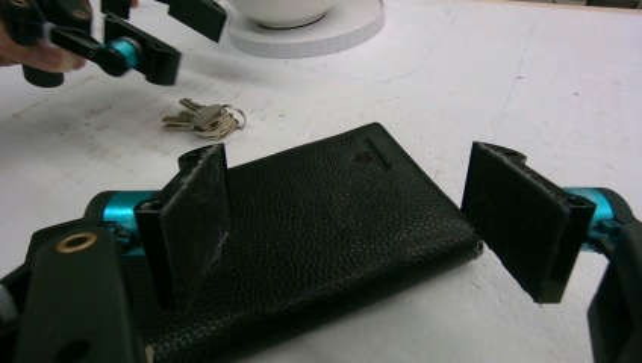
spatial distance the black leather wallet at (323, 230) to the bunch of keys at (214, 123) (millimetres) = 127
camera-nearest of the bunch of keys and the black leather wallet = black leather wallet
